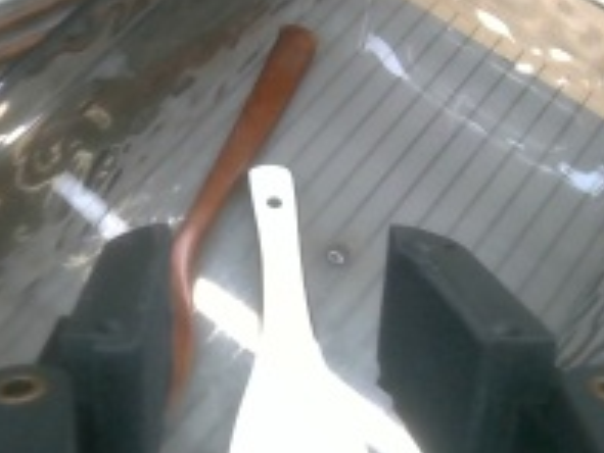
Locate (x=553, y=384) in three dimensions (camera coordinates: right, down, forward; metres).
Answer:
(0.026, 0.017, 0.074)

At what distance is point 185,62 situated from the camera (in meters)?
0.238

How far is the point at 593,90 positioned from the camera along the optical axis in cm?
27.5

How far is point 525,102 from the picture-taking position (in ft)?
0.891

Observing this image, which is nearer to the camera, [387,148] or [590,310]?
[590,310]

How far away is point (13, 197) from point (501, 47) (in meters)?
0.198

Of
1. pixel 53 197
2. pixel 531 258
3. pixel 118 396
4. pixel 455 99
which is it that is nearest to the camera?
pixel 118 396

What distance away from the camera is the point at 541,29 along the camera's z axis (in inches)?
10.88

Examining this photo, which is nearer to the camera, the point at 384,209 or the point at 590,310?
the point at 590,310

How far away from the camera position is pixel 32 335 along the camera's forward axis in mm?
218

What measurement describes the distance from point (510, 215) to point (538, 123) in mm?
42

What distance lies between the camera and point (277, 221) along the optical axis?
22.6cm

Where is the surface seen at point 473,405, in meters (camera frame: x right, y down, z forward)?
(0.018, 0.020, 0.075)

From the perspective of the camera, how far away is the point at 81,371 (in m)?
0.070

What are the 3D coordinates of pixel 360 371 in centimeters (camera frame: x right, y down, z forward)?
(1.9, 4.8, 22.4)

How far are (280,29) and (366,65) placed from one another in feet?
0.124

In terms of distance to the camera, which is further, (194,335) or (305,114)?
(305,114)

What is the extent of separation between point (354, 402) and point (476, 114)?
4.79 inches

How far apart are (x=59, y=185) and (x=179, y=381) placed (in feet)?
0.252

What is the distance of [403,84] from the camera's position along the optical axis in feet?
0.884

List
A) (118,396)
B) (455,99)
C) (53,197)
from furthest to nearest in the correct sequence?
(455,99) > (53,197) > (118,396)

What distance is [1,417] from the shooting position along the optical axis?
6.2 centimetres

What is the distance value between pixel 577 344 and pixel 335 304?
7.5cm
